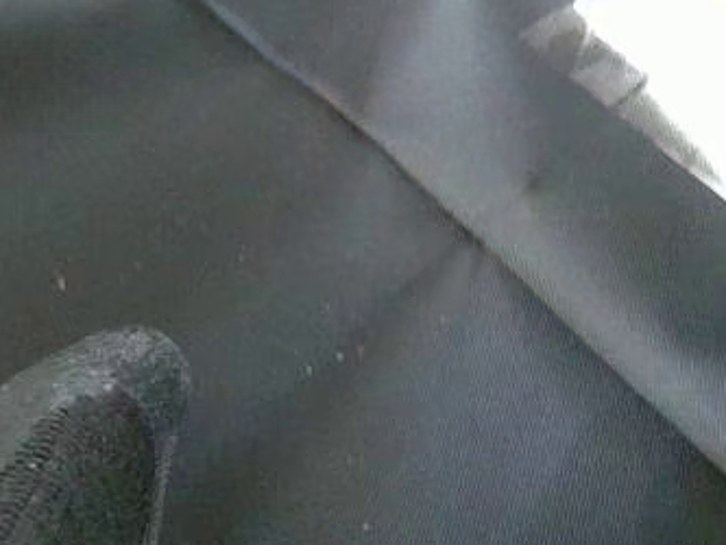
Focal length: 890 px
Give the depth of pixel column 480, row 495 relative to the camera. Answer in millimetres. No need to be exact. 119
which is deeper pixel column 44, row 397 or pixel column 295, row 376 pixel column 295, row 376
Depth to pixel column 581, row 206, please. Answer in millimetres. No need to be exact. 148
How far off is pixel column 491, row 389 from whoever took this picture in millimetres? No need to be exact. 130
